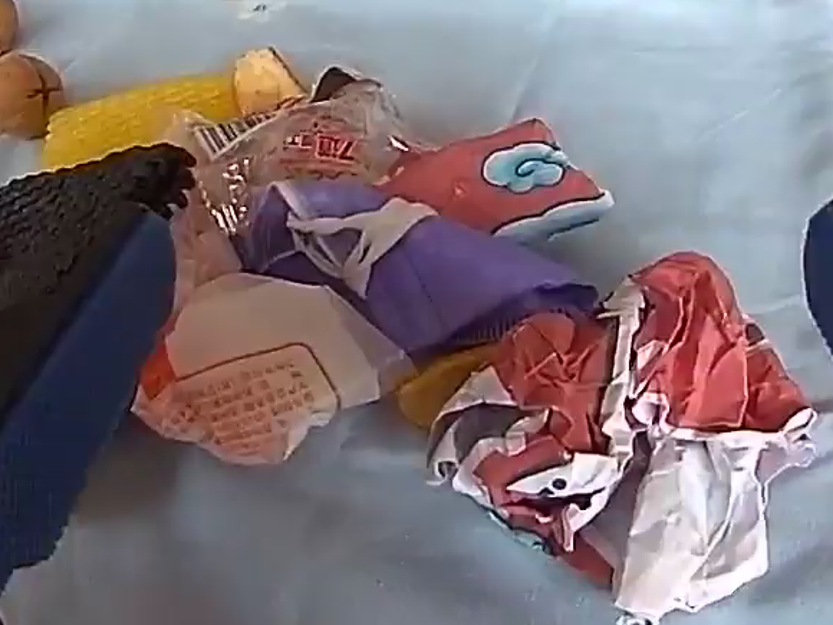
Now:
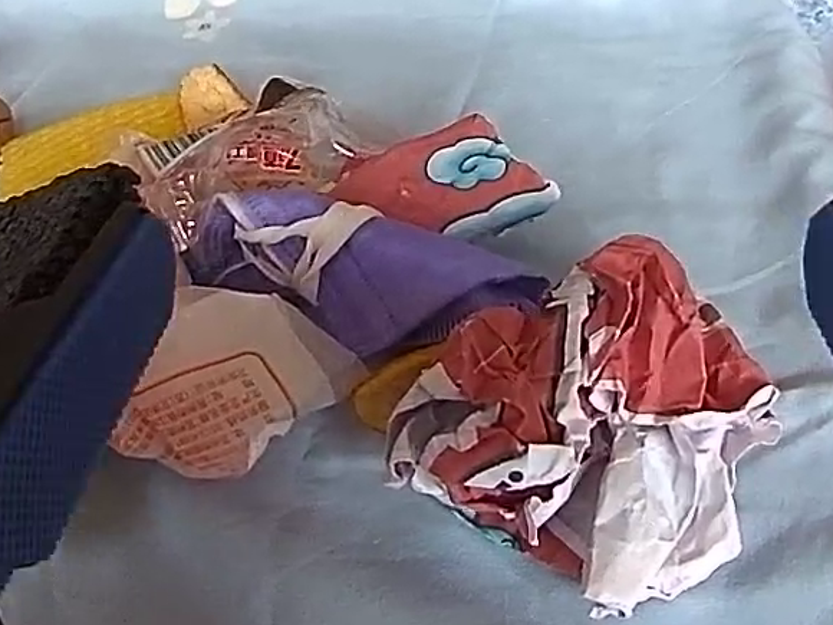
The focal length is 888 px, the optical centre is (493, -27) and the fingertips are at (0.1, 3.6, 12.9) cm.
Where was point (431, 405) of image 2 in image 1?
[479, 408]
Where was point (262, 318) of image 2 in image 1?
[313, 309]
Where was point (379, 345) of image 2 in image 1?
[425, 342]
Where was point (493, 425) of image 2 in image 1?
[541, 432]
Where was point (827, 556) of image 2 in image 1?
out of view
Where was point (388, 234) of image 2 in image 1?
[441, 234]
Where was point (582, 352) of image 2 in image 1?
[630, 365]
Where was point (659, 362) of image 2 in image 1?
[703, 379]
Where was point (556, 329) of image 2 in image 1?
[607, 340]
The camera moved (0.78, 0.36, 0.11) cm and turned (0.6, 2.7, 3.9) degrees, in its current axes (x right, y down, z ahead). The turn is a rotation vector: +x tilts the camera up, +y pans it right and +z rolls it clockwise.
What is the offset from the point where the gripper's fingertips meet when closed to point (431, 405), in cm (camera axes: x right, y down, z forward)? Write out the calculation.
Same point in image 1: (479, 408)
Lens distortion: too large to triangulate
Estimated depth: about 16.5 cm
Right of the camera: about -1.3 cm
Down from the camera: about 8.8 cm
From the fingertips = (right, down, depth) - fingertips = (-1.3, 8.8, 16.5) - (0.1, 3.6, 12.9) = (-1.4, 5.2, 3.6) cm
If I closed now, would that point be between the fingertips? no
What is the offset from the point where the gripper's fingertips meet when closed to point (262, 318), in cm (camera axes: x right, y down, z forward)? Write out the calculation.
Same point in image 1: (313, 309)
Lens distortion: too large to triangulate
Estimated depth: about 19.0 cm
Right of the camera: about -5.4 cm
Down from the camera: about 8.0 cm
From the fingertips = (right, down, depth) - fingertips = (-5.4, 8.0, 19.0) - (0.1, 3.6, 12.9) = (-5.5, 4.4, 6.1) cm
If I closed now, would that point be between the fingertips? no
